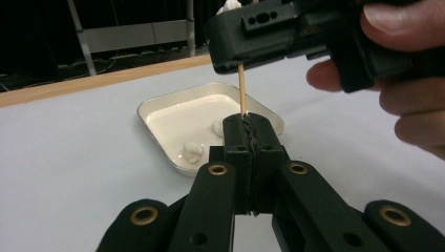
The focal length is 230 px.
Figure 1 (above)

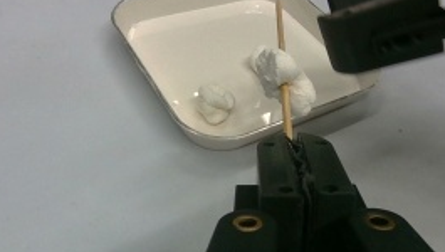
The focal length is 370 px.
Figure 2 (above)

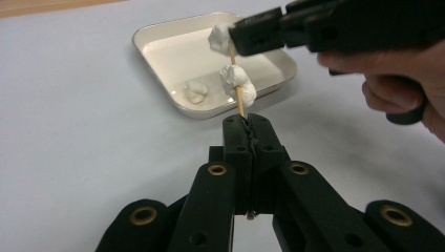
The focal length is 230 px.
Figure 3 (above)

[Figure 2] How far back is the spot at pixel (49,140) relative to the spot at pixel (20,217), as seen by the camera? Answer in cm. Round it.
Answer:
3 cm
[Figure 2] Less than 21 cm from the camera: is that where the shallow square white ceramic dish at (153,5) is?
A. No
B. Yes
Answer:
A
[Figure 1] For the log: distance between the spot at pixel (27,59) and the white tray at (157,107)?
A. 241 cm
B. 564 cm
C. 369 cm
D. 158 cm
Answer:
D
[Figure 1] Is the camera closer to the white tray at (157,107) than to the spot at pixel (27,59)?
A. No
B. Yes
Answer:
B
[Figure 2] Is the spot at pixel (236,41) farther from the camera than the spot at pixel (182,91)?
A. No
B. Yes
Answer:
B
